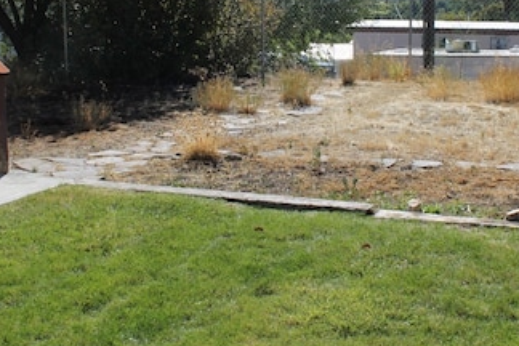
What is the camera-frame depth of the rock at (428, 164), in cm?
706.2
